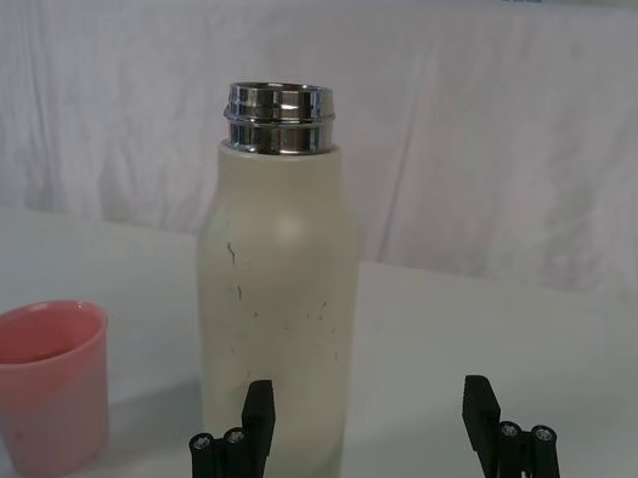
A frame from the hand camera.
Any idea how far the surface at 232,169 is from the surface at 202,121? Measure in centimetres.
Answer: 51.1 cm
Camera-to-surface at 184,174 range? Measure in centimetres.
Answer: 68.5 cm
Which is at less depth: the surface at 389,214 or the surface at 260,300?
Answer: The surface at 260,300
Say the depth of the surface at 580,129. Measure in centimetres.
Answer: 52.2 cm
